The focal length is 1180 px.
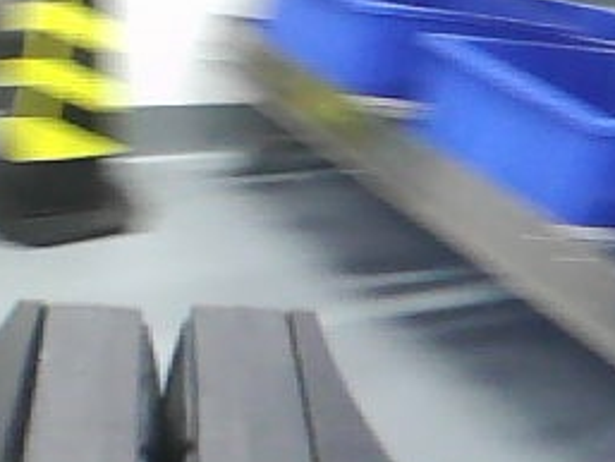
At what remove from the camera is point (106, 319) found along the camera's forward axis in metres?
0.109

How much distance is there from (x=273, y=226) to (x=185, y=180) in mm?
223

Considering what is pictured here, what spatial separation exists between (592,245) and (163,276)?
736 millimetres

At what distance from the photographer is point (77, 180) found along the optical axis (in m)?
2.058

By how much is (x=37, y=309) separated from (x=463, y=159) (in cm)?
167.5

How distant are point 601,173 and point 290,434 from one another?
156.7 cm

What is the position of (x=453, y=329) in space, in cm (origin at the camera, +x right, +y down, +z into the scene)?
(24.0, 16.2, 205.9)

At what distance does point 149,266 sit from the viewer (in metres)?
2.030

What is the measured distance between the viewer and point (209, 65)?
232.9cm

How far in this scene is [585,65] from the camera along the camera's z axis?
6.568 ft

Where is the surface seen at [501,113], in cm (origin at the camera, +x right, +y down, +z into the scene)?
(26.9, -16.6, 170.4)

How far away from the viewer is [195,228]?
219.0 cm

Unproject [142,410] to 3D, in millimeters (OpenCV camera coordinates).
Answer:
(-14, 15, 99)

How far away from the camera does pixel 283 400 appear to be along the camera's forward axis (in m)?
0.102

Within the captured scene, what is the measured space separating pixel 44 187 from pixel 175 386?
1.988 meters

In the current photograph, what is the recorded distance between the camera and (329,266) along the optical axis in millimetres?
2168

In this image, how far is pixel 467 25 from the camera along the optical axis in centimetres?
196.8

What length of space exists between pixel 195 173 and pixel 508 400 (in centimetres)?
80.6
